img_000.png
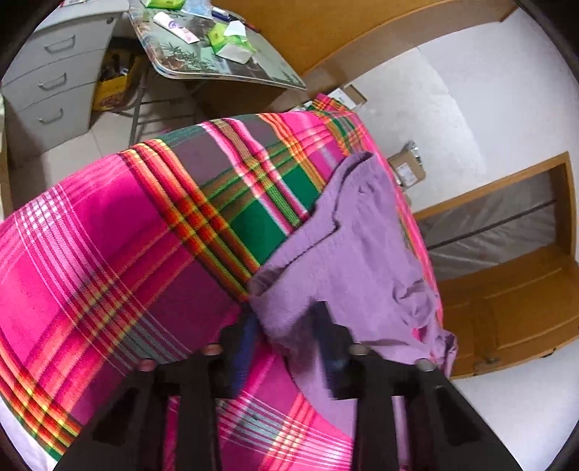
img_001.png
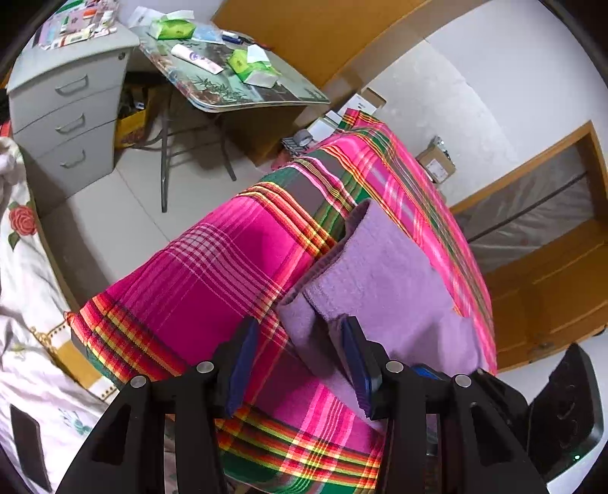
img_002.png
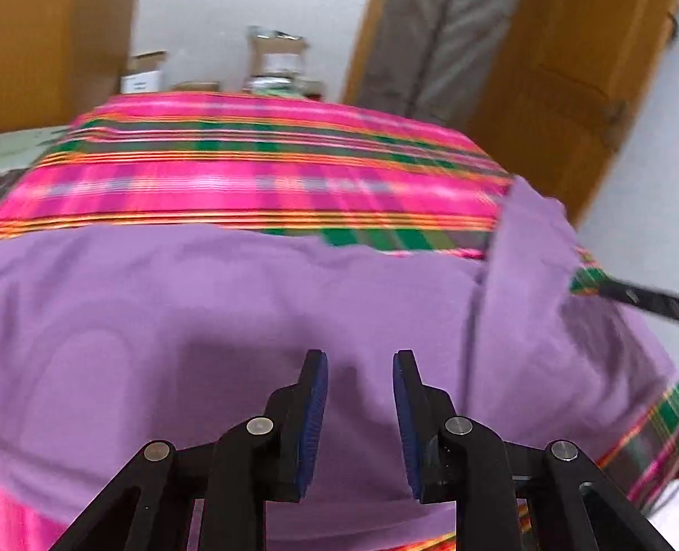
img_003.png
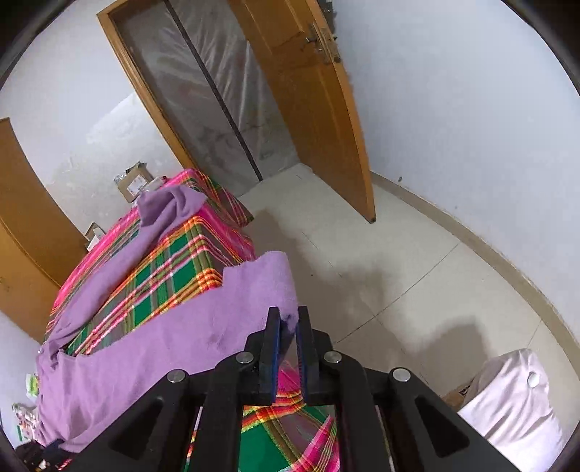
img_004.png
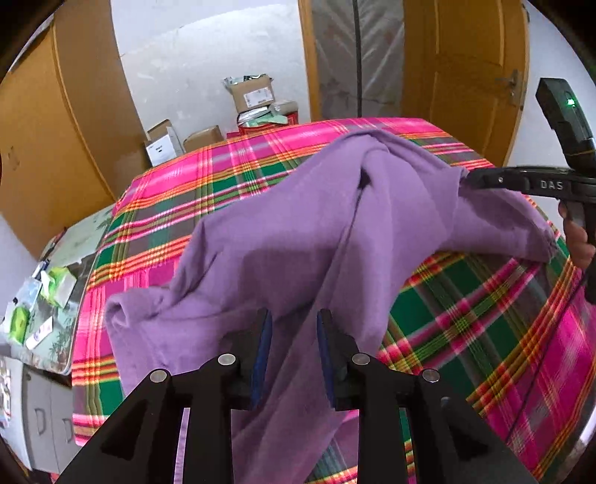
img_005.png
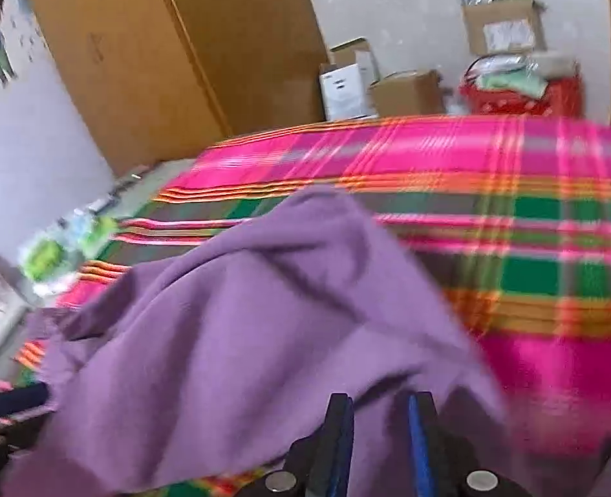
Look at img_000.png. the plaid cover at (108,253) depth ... 79 mm
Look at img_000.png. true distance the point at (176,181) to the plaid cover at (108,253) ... 57 mm
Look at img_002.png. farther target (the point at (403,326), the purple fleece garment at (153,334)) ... the point at (403,326)
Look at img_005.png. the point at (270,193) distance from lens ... 428 mm
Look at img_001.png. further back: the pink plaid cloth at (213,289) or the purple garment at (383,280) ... the purple garment
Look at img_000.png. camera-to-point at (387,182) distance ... 305 mm
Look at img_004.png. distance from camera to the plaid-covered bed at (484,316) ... 159 mm
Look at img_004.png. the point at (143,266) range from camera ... 239 mm
